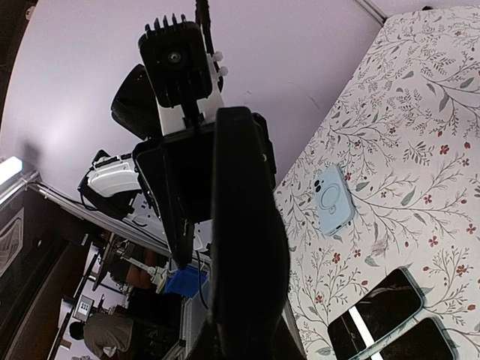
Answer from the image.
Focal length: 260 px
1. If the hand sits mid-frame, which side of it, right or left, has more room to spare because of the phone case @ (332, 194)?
Left
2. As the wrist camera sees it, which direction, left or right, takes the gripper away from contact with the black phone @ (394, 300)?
Left
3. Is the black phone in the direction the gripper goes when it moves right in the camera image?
Yes
